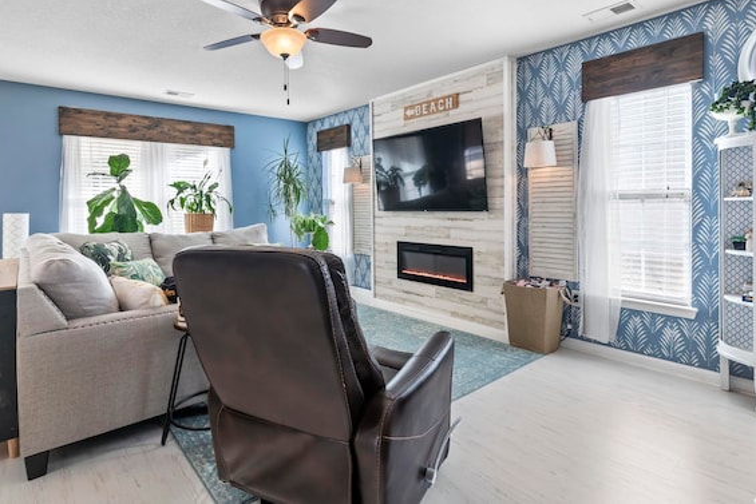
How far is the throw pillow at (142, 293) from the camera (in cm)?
231.8
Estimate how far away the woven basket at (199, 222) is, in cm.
479.3
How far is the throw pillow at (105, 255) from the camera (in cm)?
307.4
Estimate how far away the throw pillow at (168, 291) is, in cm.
255.8
